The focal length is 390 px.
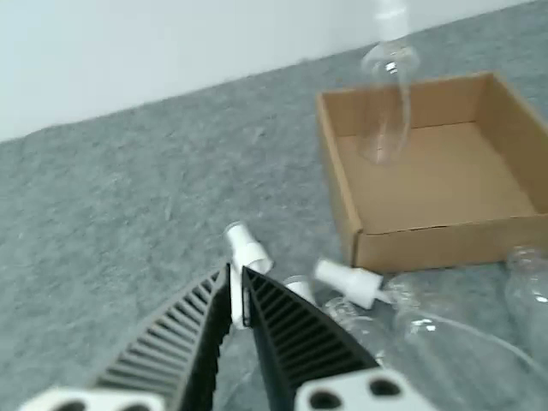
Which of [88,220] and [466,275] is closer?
[466,275]

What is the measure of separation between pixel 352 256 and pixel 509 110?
0.187 metres

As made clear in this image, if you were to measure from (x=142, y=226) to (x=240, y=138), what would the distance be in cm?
13.2

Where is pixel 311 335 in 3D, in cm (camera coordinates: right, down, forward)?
(0.9, 3.1, 9.3)

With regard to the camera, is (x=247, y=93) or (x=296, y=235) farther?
(x=247, y=93)

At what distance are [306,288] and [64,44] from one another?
0.340 metres

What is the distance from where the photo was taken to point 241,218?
31.6 cm

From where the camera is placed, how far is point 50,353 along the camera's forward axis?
0.257m

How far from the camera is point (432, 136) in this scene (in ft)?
1.168

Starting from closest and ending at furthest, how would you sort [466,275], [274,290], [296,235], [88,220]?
[274,290] < [466,275] < [296,235] < [88,220]

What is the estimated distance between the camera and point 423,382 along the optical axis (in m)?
0.223

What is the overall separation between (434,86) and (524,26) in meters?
0.253

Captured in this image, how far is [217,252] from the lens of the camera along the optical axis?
29.6 cm

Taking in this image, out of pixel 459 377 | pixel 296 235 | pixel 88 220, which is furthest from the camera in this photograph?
pixel 88 220

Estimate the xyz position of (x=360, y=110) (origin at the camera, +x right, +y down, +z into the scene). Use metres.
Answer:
(0.079, -0.086, 0.346)

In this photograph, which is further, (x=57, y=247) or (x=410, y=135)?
(x=410, y=135)

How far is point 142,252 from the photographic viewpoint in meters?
0.303

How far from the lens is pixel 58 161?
39.1 centimetres

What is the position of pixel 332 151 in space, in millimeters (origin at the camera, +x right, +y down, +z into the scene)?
(44, -41, 287)

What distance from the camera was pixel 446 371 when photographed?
0.226 meters

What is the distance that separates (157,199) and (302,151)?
14.0 centimetres

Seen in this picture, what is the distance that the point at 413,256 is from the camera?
25.3cm

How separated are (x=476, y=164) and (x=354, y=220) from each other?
15.7cm
